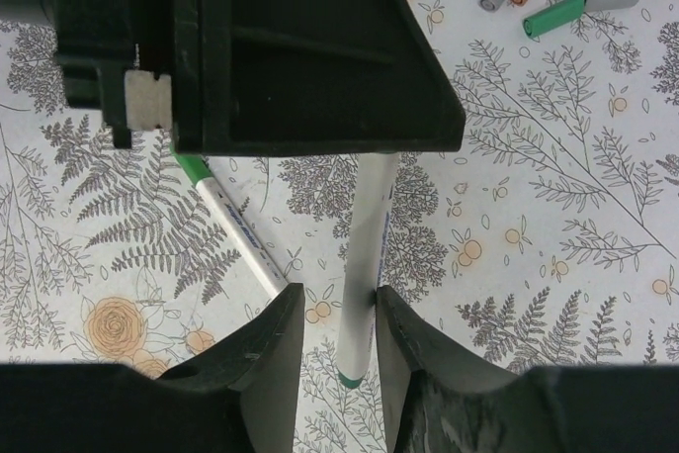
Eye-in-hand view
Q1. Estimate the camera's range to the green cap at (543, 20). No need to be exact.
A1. 238 mm

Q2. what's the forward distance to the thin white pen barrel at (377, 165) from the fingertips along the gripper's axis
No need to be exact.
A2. 24 mm

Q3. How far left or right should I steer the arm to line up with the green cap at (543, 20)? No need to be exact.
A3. Right by 114 mm

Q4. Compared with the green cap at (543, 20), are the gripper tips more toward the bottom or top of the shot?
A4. Bottom

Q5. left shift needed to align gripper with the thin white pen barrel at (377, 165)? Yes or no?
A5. No

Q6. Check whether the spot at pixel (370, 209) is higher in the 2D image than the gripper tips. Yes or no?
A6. Yes

